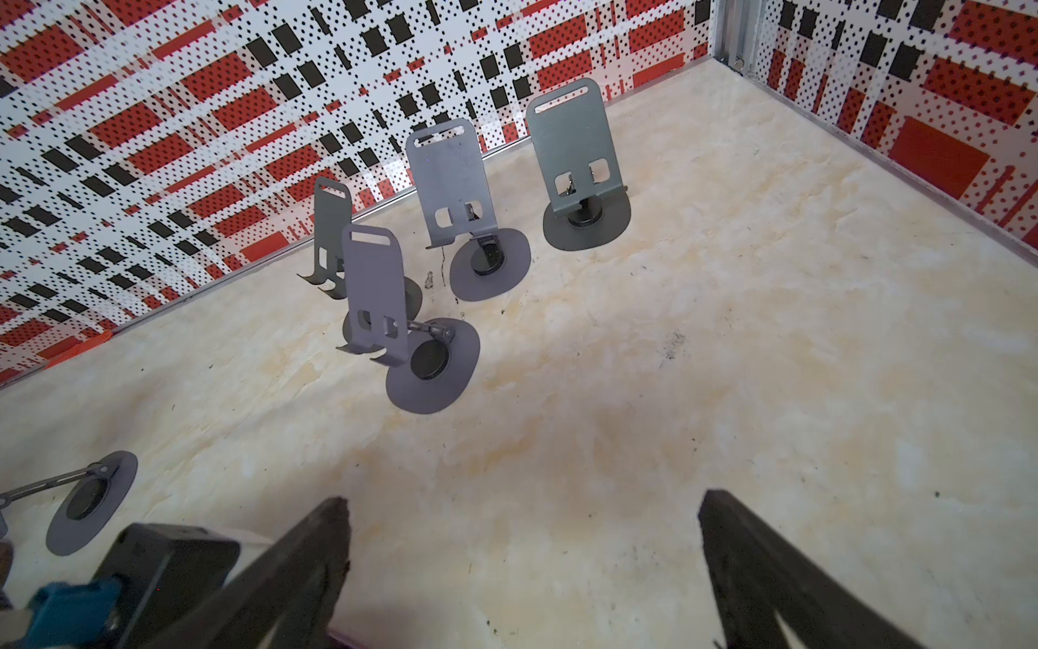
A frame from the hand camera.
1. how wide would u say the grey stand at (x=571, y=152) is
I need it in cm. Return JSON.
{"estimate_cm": 5.8}
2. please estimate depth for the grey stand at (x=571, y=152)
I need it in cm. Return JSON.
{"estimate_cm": 28.2}
